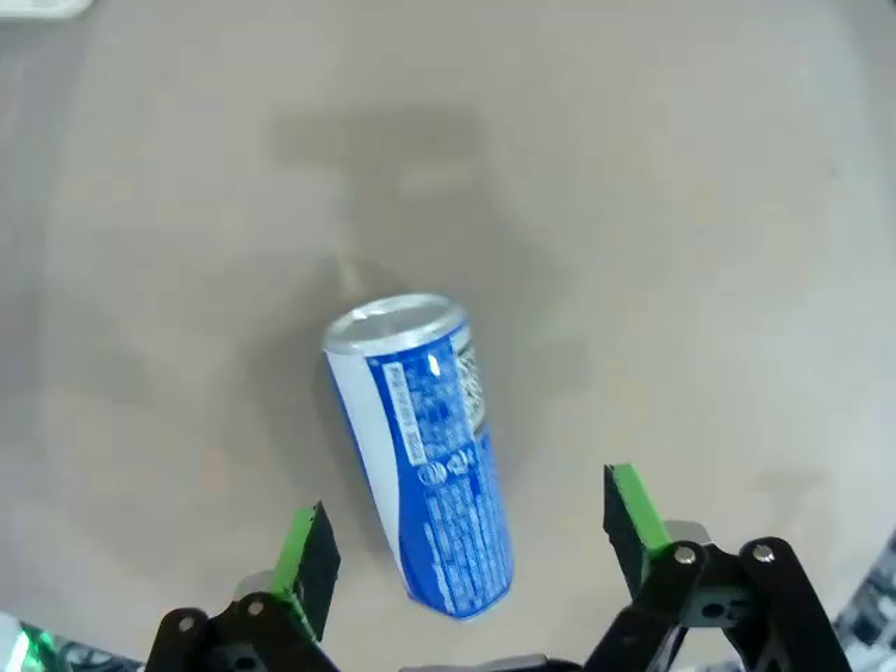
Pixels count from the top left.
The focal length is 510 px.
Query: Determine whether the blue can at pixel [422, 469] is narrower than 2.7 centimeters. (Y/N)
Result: N
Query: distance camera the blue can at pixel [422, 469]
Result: Approximately 6.9 inches.
